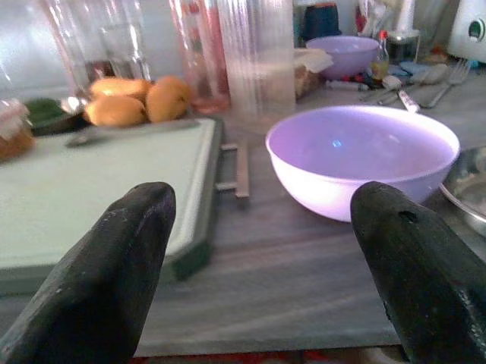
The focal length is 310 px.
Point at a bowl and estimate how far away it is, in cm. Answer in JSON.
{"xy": [328, 151], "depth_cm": 28.6}
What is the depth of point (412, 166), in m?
0.25
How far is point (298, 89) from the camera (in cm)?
50.6
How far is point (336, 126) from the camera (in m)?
0.29
